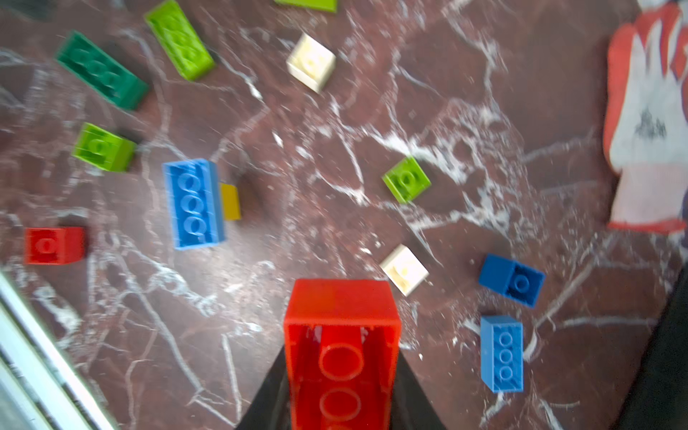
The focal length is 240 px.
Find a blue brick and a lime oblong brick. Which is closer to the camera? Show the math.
Blue brick: pixel (190, 176), depth ≈ 19.6 cm
Lime oblong brick: pixel (170, 25), depth ≈ 23.8 cm
Compare the depths: 19.6 < 23.8
Closer to the camera: blue brick
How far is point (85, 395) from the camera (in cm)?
24.8
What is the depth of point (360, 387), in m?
0.078
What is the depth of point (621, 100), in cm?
25.6
